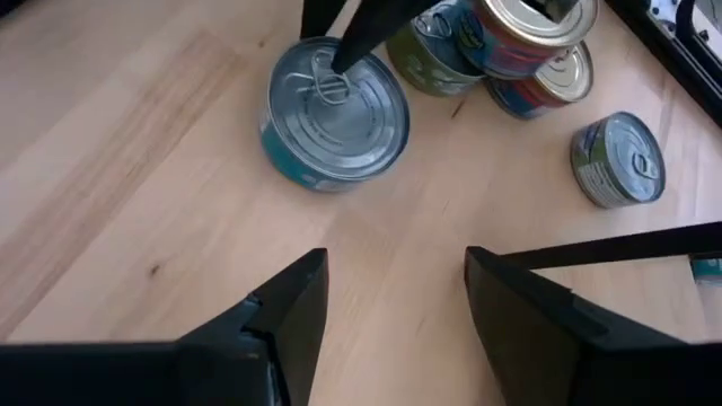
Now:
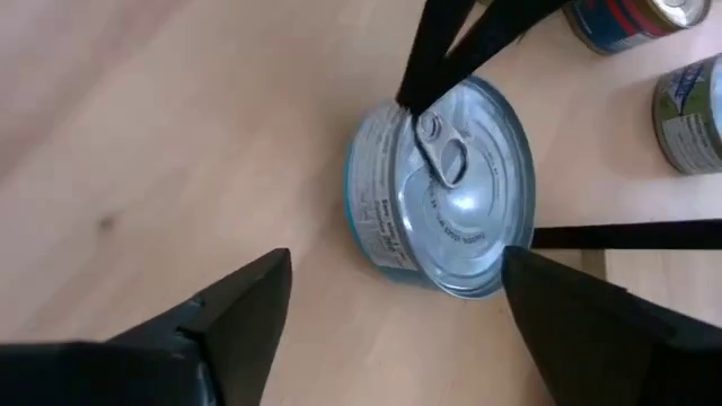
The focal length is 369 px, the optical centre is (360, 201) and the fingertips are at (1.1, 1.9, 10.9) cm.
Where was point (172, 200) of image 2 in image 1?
[200, 249]
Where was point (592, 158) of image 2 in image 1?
[523, 199]
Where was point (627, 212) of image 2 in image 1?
[557, 239]
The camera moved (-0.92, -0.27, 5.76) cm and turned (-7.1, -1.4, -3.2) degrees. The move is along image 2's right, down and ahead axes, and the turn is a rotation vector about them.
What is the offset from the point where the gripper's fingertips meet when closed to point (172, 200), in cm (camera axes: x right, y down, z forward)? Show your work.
Same point in image 1: (200, 249)
Lens distortion: small
With the camera's turn undone = (200, 249) rotated by (7.1, 1.4, 3.2) degrees = (211, 194)
Shift in x = 211 - 172 = 39 px
Pixels from centre = 211 - 360 = -149 px
Depth = (focal length · move right - pixels from centre · move ahead) / shift = (369 · (-0.92) - (-149) · 5.76) / 39 = (-339.48 - (-858.24)) / 39 = 518.76 / 39 = 13.3 cm
Right of the camera = (x - centre x) · depth / focal length = (172 - 360) · 13.3 / 369 = -6.8 cm
Down from the camera = (y - centre y) · depth / focal length = (200 - 201) · 13.3 / 369 = 0.0 cm
From the fingertips = (right, down, depth) - fingertips = (-6.8, 0.0, 13.3) - (1.1, 1.9, 10.9) = (-7.9, -1.9, 2.4) cm
Is that point where the fingertips would close? no
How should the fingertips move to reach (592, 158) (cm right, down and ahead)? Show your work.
Same point in image 1: (523, 199)
Lens distortion: small
With the camera's turn undone = (523, 199) rotated by (7.1, 1.4, 3.2) degrees = (536, 162)
Shift in x = 536 - 592 = -56 px
Pixels from centre = 536 - 360 = 176 px
Depth = (focal length · move right - pixels from centre · move ahead) / shift = (369 · (-0.92) - 176 · 5.76) / (-56) = (-339.48 - 1013.76) / (-56) = -1353.24 / (-56) = 24.2 cm
Right of the camera ≈ 15.5 cm
Down from the camera ≈ -2.9 cm
From the fingertips = (right, down, depth) - fingertips = (15.5, -2.9, 24.2) - (1.1, 1.9, 10.9) = (14.4, -4.8, 13.3) cm
Is that point where the fingertips would close? no
